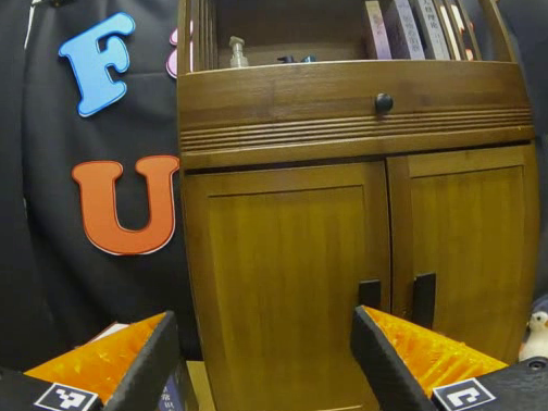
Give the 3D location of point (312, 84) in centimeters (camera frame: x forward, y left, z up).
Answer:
(42.3, -5.1, 17.7)

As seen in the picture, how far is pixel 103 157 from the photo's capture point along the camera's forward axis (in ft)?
2.823

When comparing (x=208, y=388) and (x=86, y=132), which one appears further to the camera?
(x=86, y=132)

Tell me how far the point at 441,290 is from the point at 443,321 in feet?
0.200

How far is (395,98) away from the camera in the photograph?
42.3cm

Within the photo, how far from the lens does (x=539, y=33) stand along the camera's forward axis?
82.8cm

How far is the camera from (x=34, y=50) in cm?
78.7

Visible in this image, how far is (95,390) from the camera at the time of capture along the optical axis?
0.083 metres

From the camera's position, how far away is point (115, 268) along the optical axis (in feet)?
2.899

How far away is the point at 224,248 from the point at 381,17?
0.602 m

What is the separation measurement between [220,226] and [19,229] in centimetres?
69.8

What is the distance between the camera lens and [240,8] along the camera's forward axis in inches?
28.92

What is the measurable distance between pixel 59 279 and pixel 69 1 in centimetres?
101.0

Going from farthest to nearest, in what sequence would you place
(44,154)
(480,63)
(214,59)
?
(44,154) > (214,59) > (480,63)

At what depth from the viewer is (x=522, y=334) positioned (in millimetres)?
465

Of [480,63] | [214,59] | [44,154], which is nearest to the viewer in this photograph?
[480,63]

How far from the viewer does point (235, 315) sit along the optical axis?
0.449m

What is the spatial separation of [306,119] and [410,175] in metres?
0.161

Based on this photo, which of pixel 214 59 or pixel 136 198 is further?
pixel 136 198

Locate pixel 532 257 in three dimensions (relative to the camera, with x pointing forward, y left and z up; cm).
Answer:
(44.4, -41.3, -11.1)

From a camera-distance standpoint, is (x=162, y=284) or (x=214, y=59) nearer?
(x=214, y=59)

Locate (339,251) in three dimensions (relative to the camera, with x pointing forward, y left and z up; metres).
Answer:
(0.442, -0.085, -0.069)

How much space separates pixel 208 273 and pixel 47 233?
689mm
